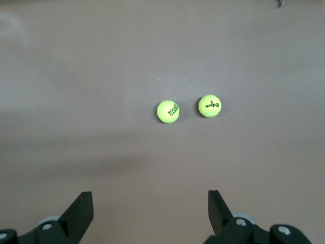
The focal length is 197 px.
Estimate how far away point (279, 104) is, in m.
0.65
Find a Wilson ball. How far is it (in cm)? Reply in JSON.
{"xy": [209, 106], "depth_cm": 57.3}
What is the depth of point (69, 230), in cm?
11.4
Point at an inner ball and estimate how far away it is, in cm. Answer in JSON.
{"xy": [167, 111], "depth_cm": 56.7}
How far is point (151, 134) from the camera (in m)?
0.63
